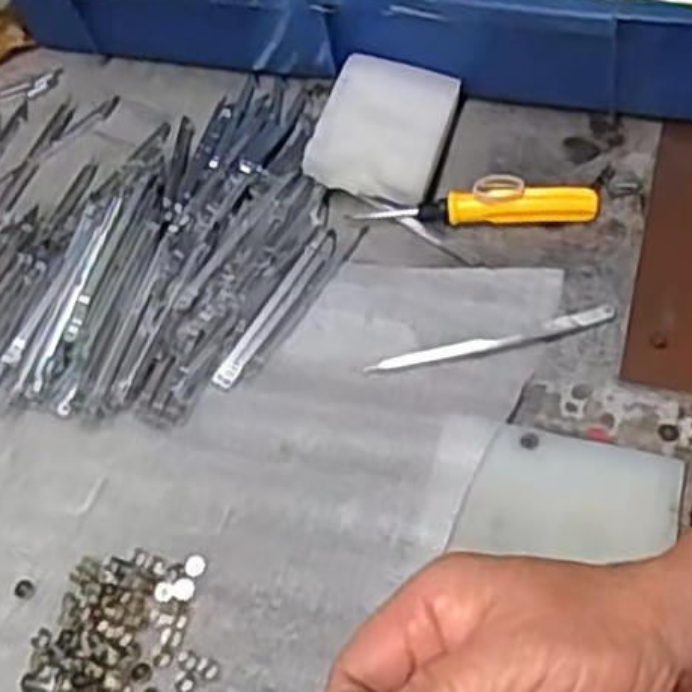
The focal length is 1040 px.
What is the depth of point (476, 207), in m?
0.488
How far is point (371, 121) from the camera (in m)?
0.513
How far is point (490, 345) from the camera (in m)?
0.446
